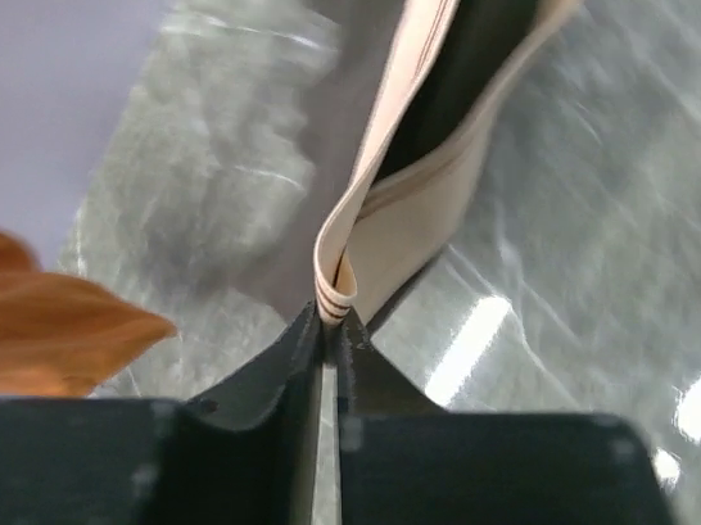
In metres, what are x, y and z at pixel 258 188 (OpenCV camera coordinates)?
(-0.086, -0.070, 0.472)

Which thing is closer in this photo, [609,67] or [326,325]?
[326,325]

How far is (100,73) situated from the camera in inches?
20.64

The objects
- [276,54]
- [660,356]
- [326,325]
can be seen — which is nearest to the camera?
[326,325]

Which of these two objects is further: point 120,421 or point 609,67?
point 609,67

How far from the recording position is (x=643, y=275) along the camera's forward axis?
1.089 feet

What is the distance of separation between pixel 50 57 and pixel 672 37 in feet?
1.746

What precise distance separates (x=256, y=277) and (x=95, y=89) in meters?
0.277

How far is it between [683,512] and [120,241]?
0.550m

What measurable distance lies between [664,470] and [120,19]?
614mm

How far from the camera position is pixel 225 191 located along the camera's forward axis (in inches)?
19.25

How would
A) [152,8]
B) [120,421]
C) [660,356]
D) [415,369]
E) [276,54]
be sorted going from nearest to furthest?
1. [120,421]
2. [660,356]
3. [415,369]
4. [276,54]
5. [152,8]

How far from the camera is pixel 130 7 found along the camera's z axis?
1.675 ft

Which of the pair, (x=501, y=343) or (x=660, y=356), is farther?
(x=501, y=343)

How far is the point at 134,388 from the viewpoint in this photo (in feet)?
1.737

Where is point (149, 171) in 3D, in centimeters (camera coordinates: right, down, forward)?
(-21.5, -9.8, 53.5)

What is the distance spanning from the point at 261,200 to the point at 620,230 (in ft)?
0.984

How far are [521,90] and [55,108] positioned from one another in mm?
454

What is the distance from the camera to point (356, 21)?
1.426 ft

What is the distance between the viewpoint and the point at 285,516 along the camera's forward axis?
2.59 inches

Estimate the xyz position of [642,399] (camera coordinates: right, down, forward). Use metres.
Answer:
(0.193, 0.091, 0.330)

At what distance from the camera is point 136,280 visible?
53.5 cm

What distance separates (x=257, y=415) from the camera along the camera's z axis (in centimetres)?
7.1
